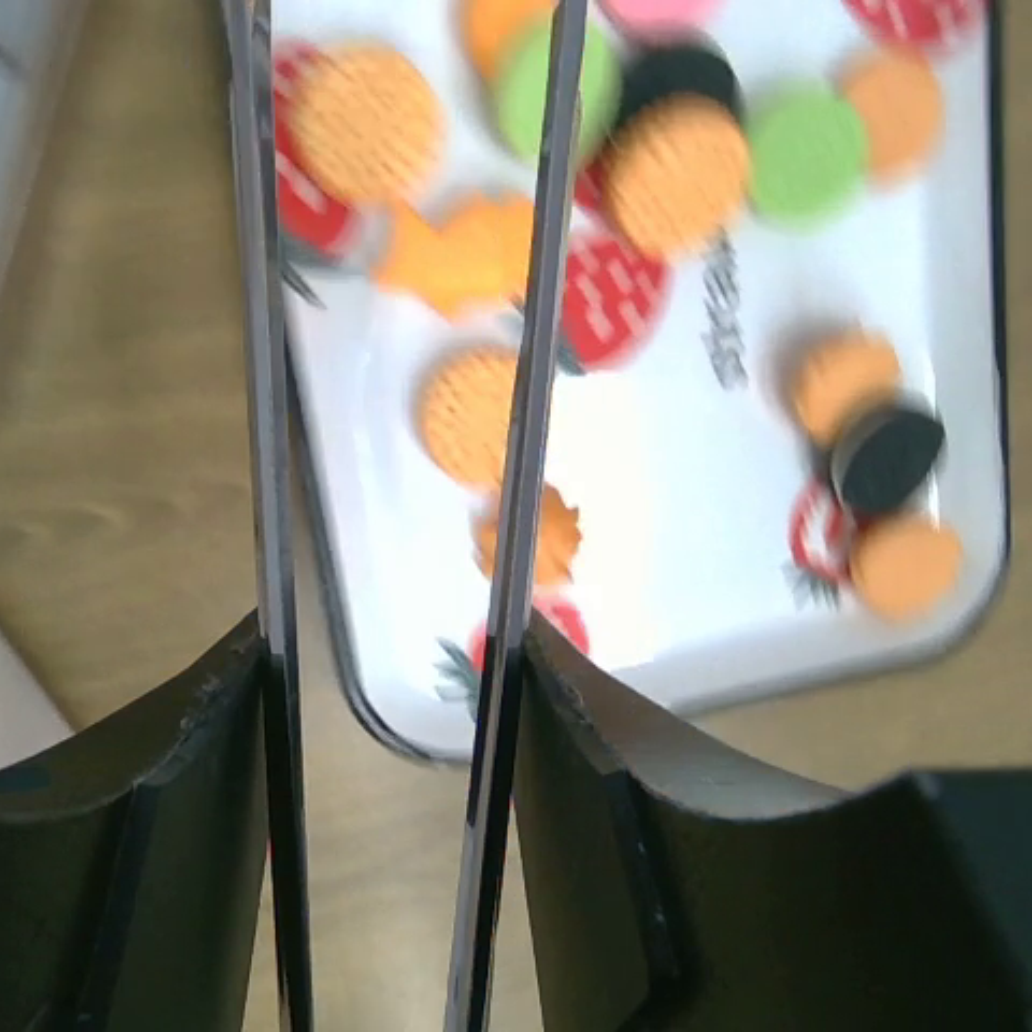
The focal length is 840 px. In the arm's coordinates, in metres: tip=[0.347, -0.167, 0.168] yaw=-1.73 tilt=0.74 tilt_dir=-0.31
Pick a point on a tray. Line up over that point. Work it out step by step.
Tray: pixel (708, 592)
Where the gripper would land: (341, 510)
Gap right in the image ≈ 0.144 m
Gap up in the image ≈ -0.037 m
Image right, in the arm's axes = (cos(yaw), sin(yaw)) = (cos(-1.73), sin(-1.73)) = (-0.159, -0.987)
Image up, in the arm's axes = (-sin(yaw), cos(yaw)) = (0.987, -0.159)
Move = gap right × image right + gap up × image up = 0.144 × (-0.159, -0.987) + (-0.037) × (0.987, -0.159) = (-0.059, -0.136) m
Target = tip + move = (0.347, -0.167) + (-0.059, -0.136) = (0.288, -0.303) m
Distance to move = √((-0.059)² + (-0.136)²) = 0.148 m
Lined up already (within 0.02 m)? 0.148 ≥ 0.02, so no
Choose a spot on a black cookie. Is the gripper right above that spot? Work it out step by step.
Black cookie: pixel (884, 456)
Where the gripper would land: (341, 510)
Gap right in the image ≈ 0.198 m
Gap up in the image ≈ 0.017 m
Image right, in the arm's axes = (cos(yaw), sin(yaw)) = (cos(-1.73), sin(-1.73)) = (-0.159, -0.987)
Image up, in the arm's axes = (-sin(yaw), cos(yaw)) = (0.987, -0.159)
Move = gap right × image right + gap up × image up = 0.198 × (-0.159, -0.987) + 0.017 × (0.987, -0.159) = (-0.015, -0.198) m
Target = tip + move = (0.347, -0.167) + (-0.015, -0.198) = (0.332, -0.365) m
Distance to move = √((-0.015)² + (-0.198)²) = 0.199 m
Lined up (within 0.02 m)? 0.199 ≥ 0.02, so no
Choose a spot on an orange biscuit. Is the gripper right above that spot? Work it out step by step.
Orange biscuit: pixel (368, 127)
Where the gripper would land: (341, 510)
Gap right in the image ≈ 0.010 m
Gap up in the image ≈ 0.125 m
Image right, in the arm's axes = (cos(yaw), sin(yaw)) = (cos(-1.73), sin(-1.73)) = (-0.159, -0.987)
Image up, in the arm's axes = (-sin(yaw), cos(yaw)) = (0.987, -0.159)
Move = gap right × image right + gap up × image up = 0.010 × (-0.159, -0.987) + 0.125 × (0.987, -0.159) = (0.122, -0.030) m
Target = tip + move = (0.347, -0.167) + (0.122, -0.030) = (0.469, -0.197) m
Distance to move = √(0.122² + (-0.030)²) = 0.126 m
Lined up (within 0.02 m)? 0.126 ≥ 0.02, so no
